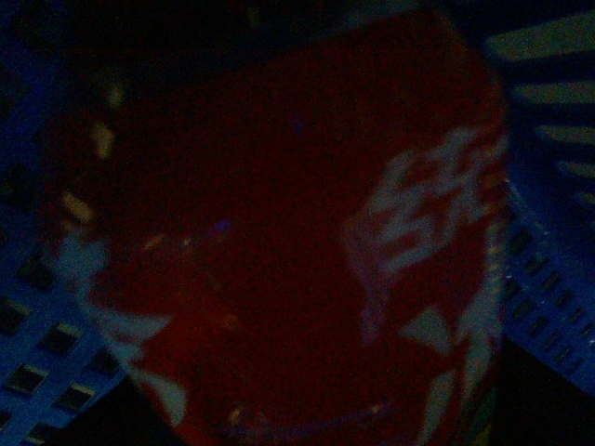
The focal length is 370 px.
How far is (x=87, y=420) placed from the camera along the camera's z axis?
0.208 ft

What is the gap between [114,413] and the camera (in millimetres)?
67

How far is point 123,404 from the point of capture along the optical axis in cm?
7.0

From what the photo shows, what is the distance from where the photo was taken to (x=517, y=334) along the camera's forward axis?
0.452ft

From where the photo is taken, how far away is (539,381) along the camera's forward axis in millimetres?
69

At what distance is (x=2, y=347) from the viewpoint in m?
0.089

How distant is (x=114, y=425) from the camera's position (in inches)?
2.50
